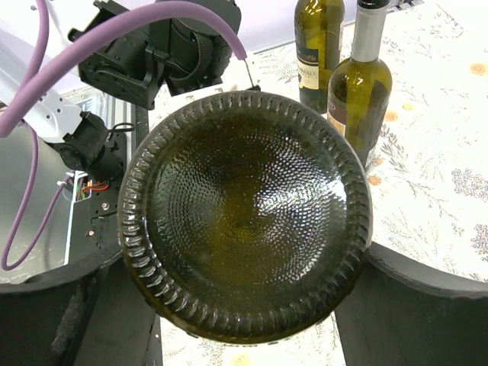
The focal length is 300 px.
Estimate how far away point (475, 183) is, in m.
0.46
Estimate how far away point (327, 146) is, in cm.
9.2
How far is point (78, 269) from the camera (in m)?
0.08
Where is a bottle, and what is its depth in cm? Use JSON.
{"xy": [319, 18], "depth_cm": 42.8}
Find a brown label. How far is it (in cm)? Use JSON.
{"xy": [336, 113], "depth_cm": 37.9}
